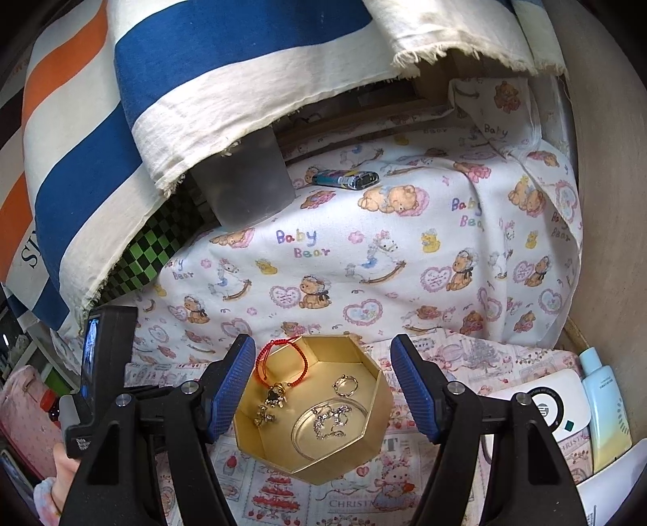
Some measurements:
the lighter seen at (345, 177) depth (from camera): 18.5 centimeters
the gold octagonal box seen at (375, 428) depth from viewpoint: 13.6 centimeters
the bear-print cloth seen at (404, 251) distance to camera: 17.6 centimeters
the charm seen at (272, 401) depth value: 20.3 centimeters
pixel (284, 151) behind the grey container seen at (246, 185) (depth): 7.1 centimeters
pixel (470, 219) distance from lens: 16.2 centimeters
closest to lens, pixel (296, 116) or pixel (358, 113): pixel (358, 113)
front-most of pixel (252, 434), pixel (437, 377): pixel (437, 377)
